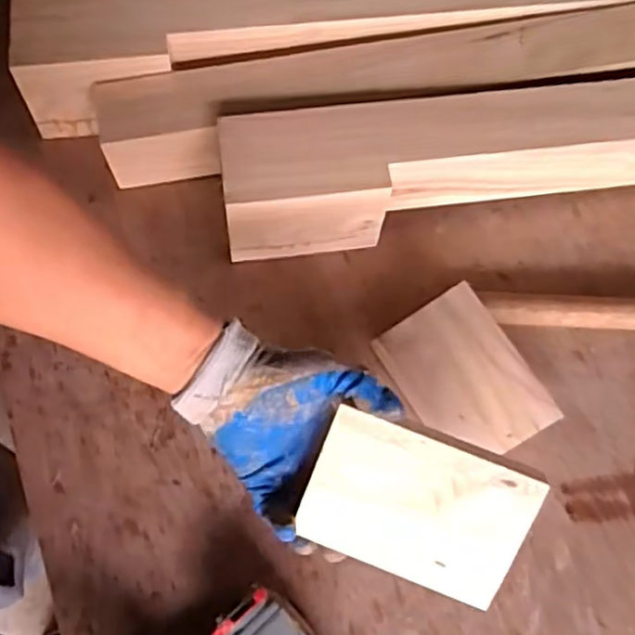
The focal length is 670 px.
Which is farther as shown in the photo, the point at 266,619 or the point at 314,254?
the point at 314,254

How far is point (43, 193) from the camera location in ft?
1.28

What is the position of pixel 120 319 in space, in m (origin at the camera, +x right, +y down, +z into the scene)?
(-0.128, 0.003, 0.431)

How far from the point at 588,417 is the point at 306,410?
1.074 ft

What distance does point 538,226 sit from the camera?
2.463ft

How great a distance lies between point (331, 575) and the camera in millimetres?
584

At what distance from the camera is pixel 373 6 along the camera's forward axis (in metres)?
0.73

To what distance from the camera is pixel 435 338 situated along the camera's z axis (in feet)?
2.09

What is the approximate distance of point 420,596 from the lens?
0.58 meters

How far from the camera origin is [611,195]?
2.498 feet

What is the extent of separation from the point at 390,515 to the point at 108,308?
241 mm

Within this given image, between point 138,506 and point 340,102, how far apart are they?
0.43m

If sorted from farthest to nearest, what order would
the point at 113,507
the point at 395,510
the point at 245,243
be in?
the point at 245,243, the point at 113,507, the point at 395,510

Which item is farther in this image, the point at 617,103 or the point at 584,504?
the point at 617,103

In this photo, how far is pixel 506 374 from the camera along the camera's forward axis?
0.62 m

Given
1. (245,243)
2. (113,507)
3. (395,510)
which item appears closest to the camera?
(395,510)

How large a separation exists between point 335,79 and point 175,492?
0.44 m

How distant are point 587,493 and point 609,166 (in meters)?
0.33

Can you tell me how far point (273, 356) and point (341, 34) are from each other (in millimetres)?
415

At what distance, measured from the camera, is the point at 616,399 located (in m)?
0.67

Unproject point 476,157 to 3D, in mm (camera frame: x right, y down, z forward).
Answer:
(150, -148, 657)

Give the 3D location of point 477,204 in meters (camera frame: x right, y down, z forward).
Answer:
(0.173, -0.119, 0.750)

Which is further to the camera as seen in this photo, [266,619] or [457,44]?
[457,44]
